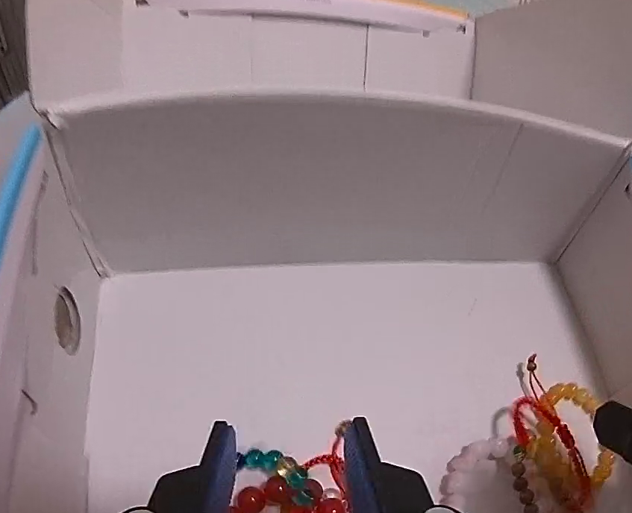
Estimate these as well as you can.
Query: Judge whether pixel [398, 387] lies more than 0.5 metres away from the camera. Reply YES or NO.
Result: NO
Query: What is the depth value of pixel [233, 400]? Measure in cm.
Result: It's roughly 22.5 centimetres from the lens.
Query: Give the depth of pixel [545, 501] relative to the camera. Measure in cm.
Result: 20.0 centimetres from the camera.
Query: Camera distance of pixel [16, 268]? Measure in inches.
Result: About 5.6 inches from the camera.
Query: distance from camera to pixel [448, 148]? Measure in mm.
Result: Looks like 232 millimetres.
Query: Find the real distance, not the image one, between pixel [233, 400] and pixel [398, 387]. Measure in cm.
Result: Roughly 9.1 centimetres in a straight line.
